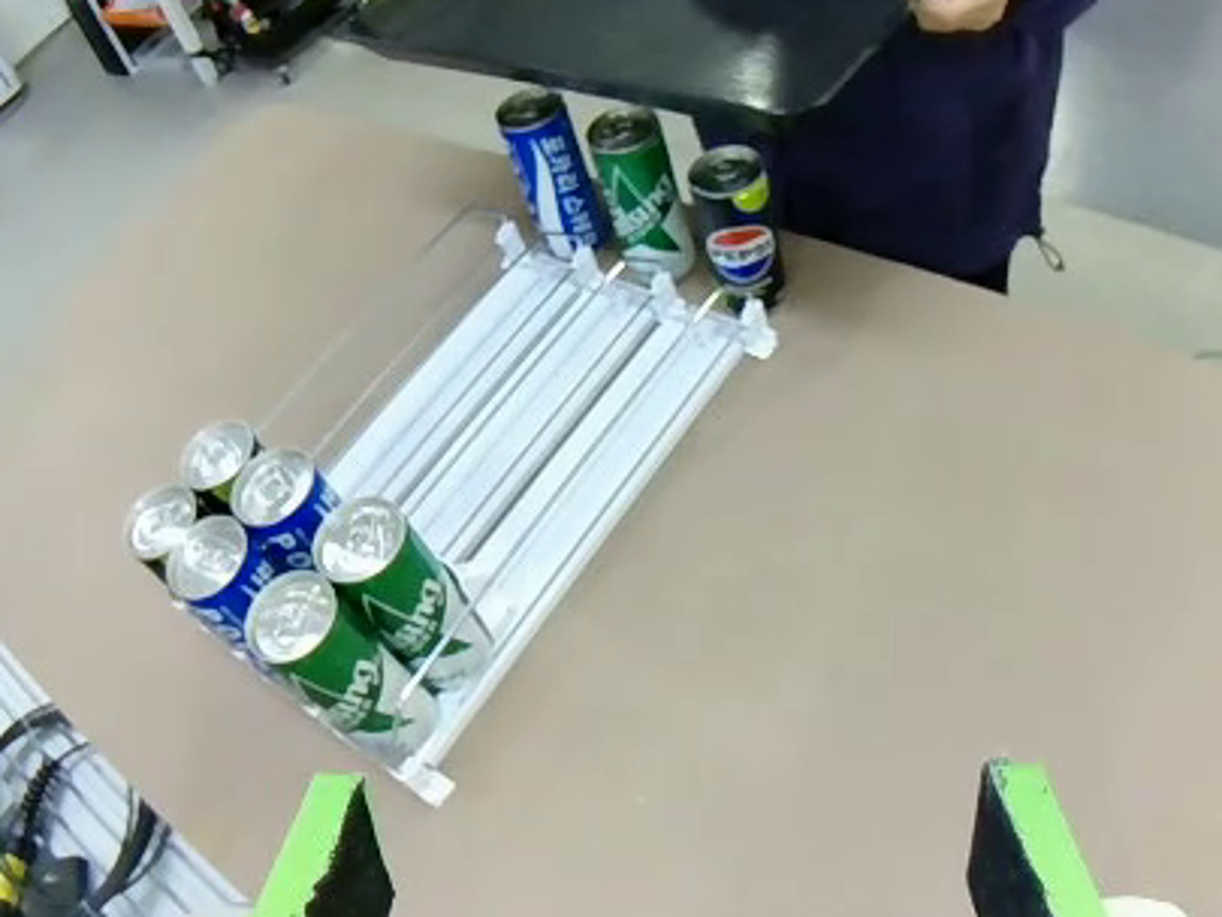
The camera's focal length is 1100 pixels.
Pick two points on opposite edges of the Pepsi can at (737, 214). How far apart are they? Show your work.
Real size: about 10.4 cm
Endpoints: (721, 150), (757, 296)
Apparent size = sqrt((757 - 721)^2 + (296 - 150)^2) = 150 px
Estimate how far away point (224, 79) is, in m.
2.979
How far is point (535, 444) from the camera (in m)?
0.732
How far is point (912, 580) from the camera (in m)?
0.624
